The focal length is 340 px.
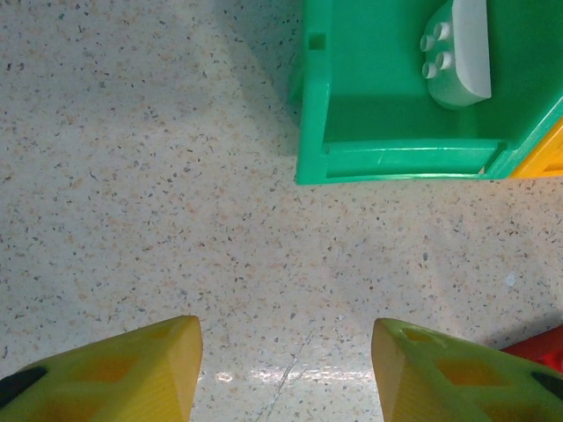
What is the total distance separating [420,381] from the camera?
6.2cm

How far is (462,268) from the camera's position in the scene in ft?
0.746

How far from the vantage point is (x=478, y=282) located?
0.751ft

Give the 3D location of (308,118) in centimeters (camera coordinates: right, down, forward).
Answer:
(1.2, -4.0, 14.7)

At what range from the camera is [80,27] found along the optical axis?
0.197 meters

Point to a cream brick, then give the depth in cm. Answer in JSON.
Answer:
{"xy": [457, 53], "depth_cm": 18.2}

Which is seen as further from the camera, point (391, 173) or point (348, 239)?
point (348, 239)

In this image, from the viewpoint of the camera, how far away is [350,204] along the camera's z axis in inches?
8.58

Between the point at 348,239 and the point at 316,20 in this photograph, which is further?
the point at 348,239

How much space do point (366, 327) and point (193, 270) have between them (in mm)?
118

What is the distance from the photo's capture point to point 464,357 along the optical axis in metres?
0.068

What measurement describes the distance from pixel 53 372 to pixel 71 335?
179mm

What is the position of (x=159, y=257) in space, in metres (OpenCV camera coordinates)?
(-0.075, 0.029, 0.211)

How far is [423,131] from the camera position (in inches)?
8.49

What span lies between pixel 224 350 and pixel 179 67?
6.99 inches

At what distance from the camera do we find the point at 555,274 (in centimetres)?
23.3

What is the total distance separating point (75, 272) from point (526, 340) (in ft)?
0.987

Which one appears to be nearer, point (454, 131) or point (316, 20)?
point (316, 20)
